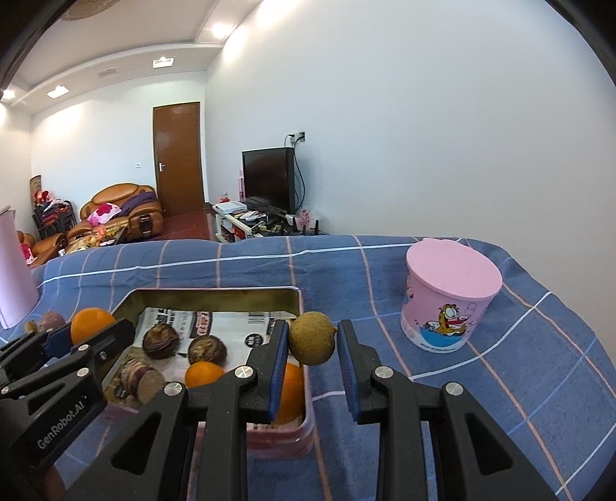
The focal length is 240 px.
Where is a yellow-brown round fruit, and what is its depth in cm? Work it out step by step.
Pixel: (311, 333)
Edges: (309, 365), (314, 311)
Size in pixels = sqrt((314 - 309)^2 + (365 - 311)^2) = 54 px
Actual size ≈ 2.7 cm
Distance = focal length * actual size / size in pixels = 240 * 2.7 / 54 = 12.0 cm
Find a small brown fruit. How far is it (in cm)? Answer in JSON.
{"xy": [161, 341], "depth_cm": 18.9}
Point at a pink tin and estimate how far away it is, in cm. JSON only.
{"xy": [452, 282], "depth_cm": 17.6}
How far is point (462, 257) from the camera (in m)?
0.208
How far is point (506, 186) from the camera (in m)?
0.582
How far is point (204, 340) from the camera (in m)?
0.191
